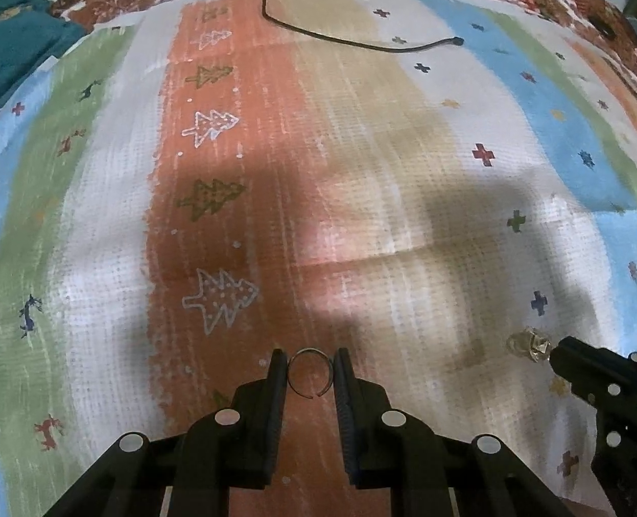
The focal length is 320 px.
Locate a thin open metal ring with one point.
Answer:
[310, 373]

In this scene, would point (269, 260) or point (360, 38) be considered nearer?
point (269, 260)

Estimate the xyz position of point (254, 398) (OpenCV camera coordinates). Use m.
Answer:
(-0.018, 0.039, 0.081)

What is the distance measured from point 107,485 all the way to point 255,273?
0.423 feet

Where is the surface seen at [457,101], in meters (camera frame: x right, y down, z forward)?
(0.116, -0.134, 0.222)

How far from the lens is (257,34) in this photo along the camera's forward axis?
0.819 feet

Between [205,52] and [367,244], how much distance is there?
24.2cm

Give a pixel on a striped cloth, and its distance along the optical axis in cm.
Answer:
(406, 160), 19.3 cm

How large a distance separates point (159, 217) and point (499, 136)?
254 millimetres

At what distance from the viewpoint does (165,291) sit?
156mm

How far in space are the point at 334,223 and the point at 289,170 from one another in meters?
0.046

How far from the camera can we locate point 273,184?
0.184 metres

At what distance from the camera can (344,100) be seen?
0.705 feet

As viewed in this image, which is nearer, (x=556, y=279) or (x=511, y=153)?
(x=556, y=279)

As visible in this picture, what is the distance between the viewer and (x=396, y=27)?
0.877 ft

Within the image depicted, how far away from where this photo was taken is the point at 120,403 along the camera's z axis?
130 mm

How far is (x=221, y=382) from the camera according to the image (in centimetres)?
14.0

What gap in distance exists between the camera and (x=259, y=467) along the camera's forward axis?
2.23 inches

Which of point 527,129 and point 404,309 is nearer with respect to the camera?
point 404,309

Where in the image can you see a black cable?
(355, 41)
